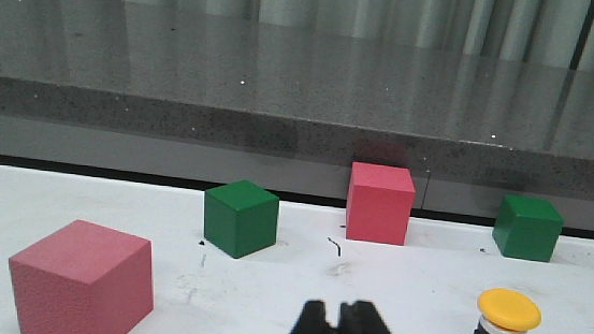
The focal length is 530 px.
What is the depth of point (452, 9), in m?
1.127
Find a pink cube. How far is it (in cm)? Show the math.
Pixel: (82, 280)
Opposite edges: (10, 266), (152, 308)
Span in the image = sqrt((152 - 10)^2 + (308 - 266)^2) = 148 px
Real span: about 9.4 cm
Depth = focal length * real span / span in the image = 530 * 9.4 / 148 = 33.7 cm
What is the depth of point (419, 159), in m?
0.561
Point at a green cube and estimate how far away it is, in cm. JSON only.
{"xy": [242, 213], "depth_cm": 44.6}
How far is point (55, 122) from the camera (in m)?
0.550
